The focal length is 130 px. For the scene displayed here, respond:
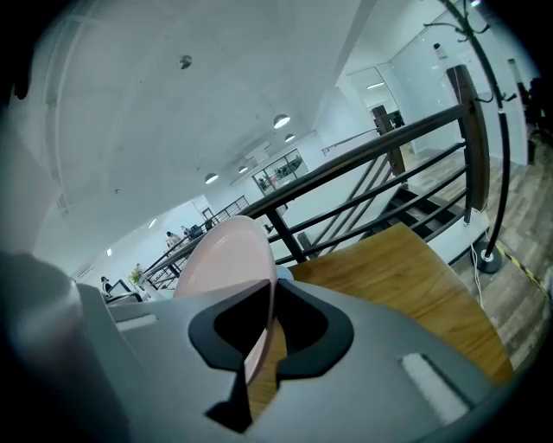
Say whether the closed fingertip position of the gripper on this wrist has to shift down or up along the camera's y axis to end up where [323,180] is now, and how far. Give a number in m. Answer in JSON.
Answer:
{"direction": "up", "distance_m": 0.207}

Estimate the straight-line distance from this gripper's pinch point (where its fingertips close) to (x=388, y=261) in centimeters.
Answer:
38.0

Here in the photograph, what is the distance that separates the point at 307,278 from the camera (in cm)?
43.2

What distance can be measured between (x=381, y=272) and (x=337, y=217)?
6.372 feet

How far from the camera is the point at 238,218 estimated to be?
0.18 m

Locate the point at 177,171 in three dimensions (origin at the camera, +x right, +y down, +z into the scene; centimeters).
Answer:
(-342.2, -149.2, 369.6)

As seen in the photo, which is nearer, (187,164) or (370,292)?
(370,292)

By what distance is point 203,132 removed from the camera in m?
3.25

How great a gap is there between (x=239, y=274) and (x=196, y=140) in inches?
186.87

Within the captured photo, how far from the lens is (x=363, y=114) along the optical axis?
203.6 centimetres

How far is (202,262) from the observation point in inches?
8.32

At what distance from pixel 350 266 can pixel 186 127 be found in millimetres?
4246

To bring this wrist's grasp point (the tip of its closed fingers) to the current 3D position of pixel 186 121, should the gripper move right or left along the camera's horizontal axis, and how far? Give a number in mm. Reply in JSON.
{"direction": "left", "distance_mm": 2275}

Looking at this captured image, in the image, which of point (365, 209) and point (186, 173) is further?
point (186, 173)

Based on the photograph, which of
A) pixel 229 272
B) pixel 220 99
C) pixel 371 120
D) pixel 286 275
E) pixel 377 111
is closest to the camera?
pixel 229 272

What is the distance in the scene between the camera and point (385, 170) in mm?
1648

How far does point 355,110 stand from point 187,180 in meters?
5.54

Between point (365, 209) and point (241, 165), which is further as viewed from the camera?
point (241, 165)

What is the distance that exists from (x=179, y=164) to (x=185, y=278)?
16.706 feet

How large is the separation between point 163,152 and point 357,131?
514.2cm

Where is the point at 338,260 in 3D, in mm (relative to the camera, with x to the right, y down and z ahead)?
(214, 157, 416)

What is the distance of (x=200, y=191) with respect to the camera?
4993 millimetres

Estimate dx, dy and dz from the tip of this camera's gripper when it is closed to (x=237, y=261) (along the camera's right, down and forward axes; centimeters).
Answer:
(-4.7, 1.0, 5.8)

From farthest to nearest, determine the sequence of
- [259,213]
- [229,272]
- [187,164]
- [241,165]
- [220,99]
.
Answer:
[241,165] → [187,164] → [220,99] → [259,213] → [229,272]

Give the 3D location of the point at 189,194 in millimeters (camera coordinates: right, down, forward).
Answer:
(-3419, -818, 4481)

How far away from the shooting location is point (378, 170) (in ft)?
5.43

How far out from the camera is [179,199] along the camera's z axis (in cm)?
403.4
